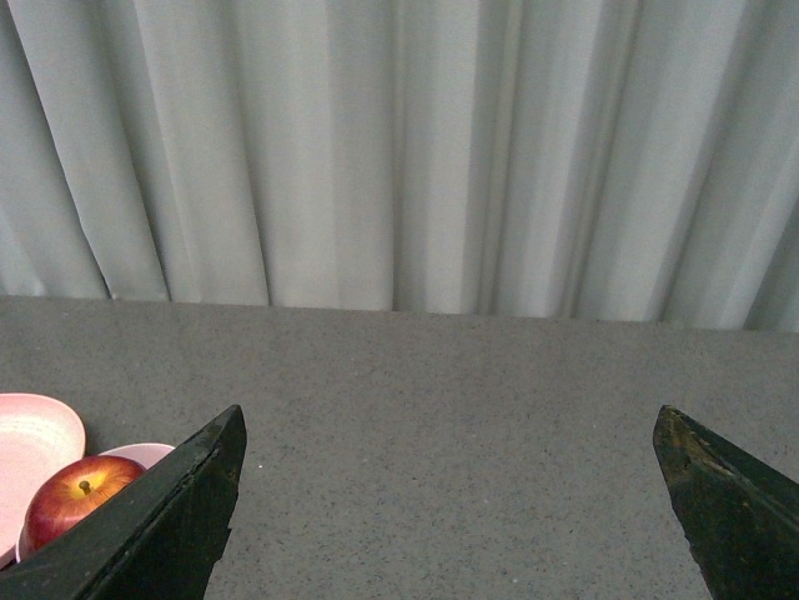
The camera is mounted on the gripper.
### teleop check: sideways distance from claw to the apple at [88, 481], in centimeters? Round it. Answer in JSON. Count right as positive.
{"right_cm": -21}

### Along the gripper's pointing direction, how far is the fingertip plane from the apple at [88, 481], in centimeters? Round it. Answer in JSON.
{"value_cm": 15}

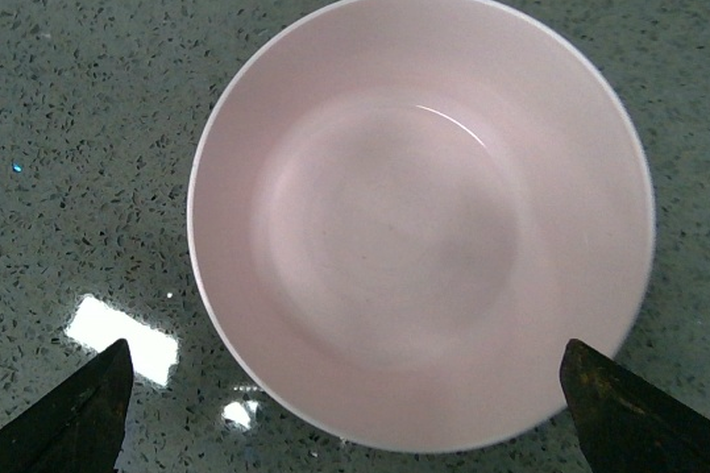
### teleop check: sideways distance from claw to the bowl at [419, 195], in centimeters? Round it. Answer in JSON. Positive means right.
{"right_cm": 3}

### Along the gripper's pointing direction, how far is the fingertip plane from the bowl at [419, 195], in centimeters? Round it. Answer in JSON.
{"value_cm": 8}

